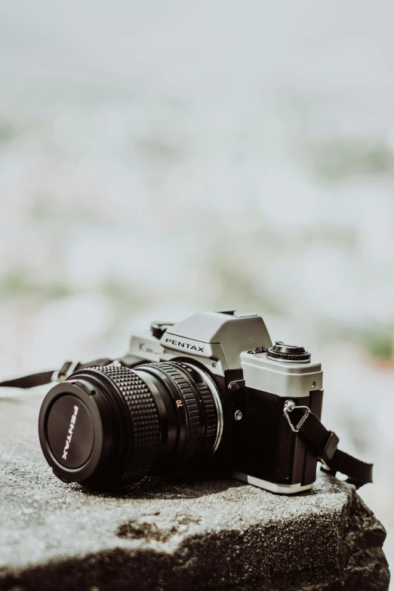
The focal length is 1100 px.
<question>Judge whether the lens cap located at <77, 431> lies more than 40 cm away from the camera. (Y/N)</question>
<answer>Y</answer>
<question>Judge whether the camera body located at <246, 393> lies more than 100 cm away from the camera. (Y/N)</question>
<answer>N</answer>
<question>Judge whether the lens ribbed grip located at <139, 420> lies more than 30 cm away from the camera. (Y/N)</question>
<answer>Y</answer>
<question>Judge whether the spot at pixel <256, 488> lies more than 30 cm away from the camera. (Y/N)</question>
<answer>Y</answer>
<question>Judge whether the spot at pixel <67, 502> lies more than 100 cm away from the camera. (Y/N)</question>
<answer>N</answer>
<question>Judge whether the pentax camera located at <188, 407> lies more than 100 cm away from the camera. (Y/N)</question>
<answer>N</answer>
